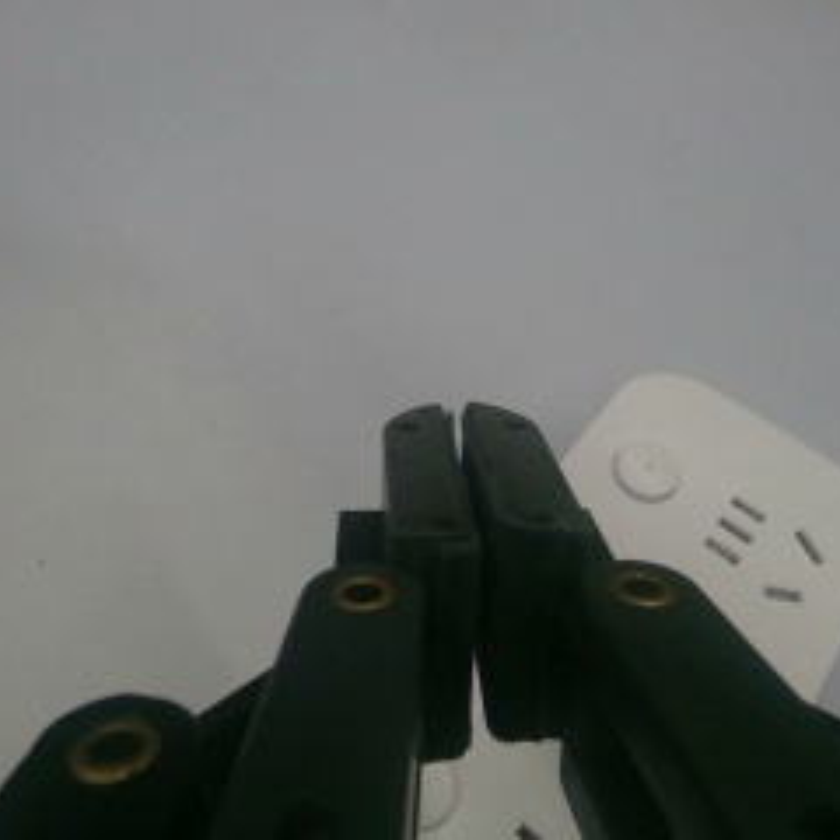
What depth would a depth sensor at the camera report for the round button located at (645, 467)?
It's 17.0 centimeters away.
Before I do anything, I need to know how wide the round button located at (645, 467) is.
It measures about 1.4 centimeters.
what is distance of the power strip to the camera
16.8 centimeters or so.
